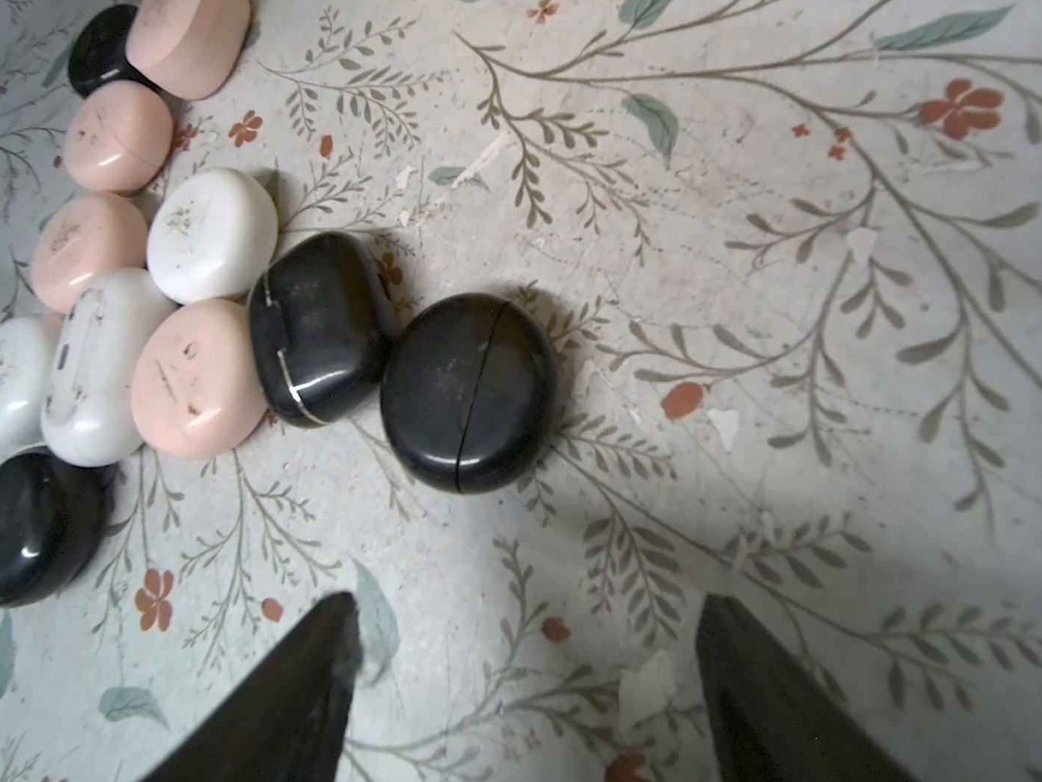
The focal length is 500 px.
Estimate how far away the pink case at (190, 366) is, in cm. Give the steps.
True size ≈ 4.8 cm
Opposite edges: (178, 310), (210, 457)
Apparent size = √((210 − 178)² + (457 − 310)²) = 150 px
Depth = focal length × true size ÷ apparent size = 500 × 4.8 ÷ 150 = 16.0 cm
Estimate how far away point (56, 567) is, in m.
0.17
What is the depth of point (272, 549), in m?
0.16
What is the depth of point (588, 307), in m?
0.14
